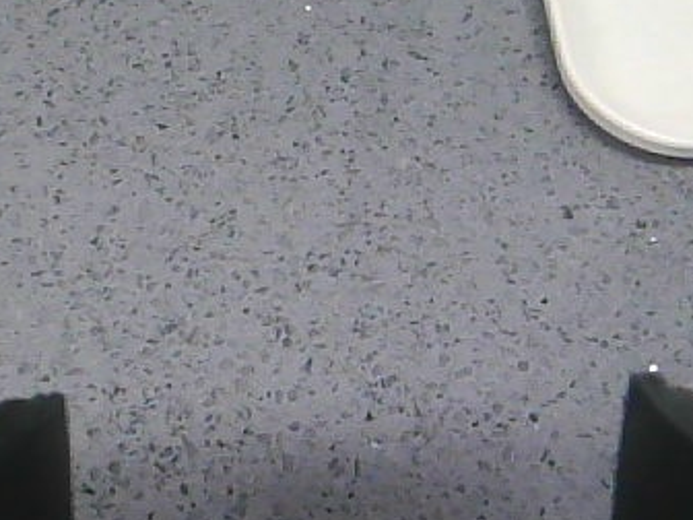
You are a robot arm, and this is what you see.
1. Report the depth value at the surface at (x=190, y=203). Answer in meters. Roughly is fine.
0.27 m
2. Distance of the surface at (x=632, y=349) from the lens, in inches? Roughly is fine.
10 in
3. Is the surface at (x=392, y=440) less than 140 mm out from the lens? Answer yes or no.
no
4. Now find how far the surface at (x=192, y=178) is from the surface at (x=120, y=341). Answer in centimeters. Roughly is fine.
5 cm
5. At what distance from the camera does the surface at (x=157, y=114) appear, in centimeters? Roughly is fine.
28 cm
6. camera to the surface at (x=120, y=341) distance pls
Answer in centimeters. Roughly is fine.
25 cm
